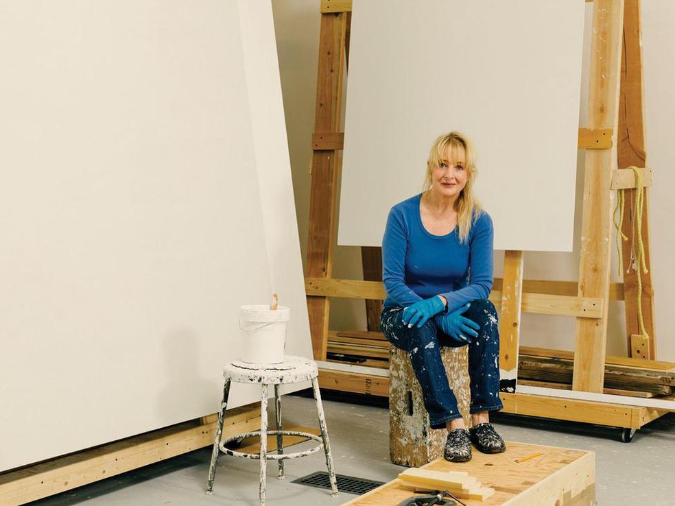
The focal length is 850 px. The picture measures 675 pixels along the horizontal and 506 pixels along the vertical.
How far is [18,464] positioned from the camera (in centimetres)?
254

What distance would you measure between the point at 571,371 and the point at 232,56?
2.16 metres

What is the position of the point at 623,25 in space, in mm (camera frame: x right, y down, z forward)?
(1379, -1100, 4116)

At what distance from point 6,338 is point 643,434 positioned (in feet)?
9.65

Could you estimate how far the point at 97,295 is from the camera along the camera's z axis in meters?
2.84

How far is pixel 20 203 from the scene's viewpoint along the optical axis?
2.59m

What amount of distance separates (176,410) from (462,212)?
130 centimetres

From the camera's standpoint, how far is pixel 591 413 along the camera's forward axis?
153 inches

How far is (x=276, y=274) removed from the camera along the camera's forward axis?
12.3 ft

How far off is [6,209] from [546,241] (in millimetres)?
2375

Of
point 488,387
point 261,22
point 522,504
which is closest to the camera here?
point 522,504

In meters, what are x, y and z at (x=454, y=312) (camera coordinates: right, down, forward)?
(0.42, 0.22, 3.09)

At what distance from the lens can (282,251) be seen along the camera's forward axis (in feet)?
12.5

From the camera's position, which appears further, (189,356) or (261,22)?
(261,22)

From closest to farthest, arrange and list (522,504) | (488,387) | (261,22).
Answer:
1. (522,504)
2. (488,387)
3. (261,22)

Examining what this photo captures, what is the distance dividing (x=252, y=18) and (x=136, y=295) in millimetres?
1456

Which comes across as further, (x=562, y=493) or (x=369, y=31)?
(x=369, y=31)

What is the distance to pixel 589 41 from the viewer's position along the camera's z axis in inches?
195

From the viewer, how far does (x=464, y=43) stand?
4.12m

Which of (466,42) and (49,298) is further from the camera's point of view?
(466,42)

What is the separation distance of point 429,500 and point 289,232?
5.69ft

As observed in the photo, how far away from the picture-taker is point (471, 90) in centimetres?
409

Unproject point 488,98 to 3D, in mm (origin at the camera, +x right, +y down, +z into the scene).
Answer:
(717, -734, 4047)
